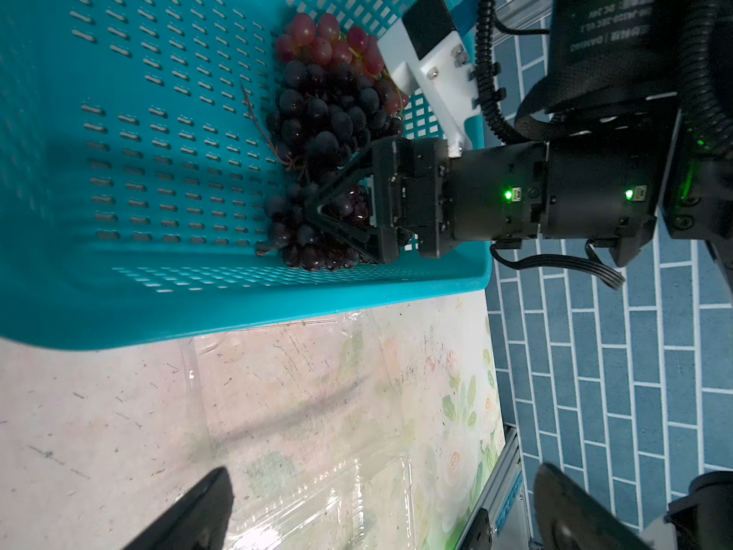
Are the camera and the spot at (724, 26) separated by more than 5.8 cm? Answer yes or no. yes
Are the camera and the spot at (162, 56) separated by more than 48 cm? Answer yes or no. no
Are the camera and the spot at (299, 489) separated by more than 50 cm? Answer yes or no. no
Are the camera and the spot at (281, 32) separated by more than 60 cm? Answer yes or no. no
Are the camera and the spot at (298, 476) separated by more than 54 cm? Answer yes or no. no
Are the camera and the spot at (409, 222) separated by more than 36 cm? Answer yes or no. no
